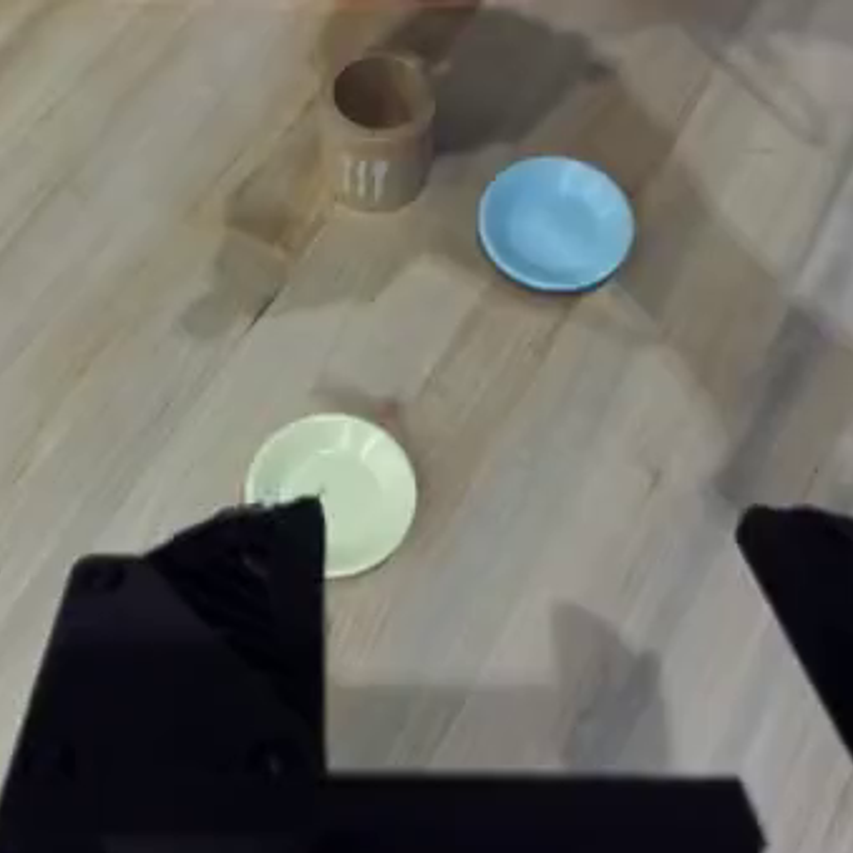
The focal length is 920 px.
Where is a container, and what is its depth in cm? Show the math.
Position in the image: (383, 132)
Endpoints: (328, 130), (431, 130)
Apparent size = 431 − 328 = 103 px
Real size ≈ 5.0 cm
Depth = focal length × real size ÷ apparent size = 920 × 5.0 ÷ 103 = 44.7 cm
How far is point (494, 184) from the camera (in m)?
0.479
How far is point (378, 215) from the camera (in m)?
0.487
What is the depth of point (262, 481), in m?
0.429
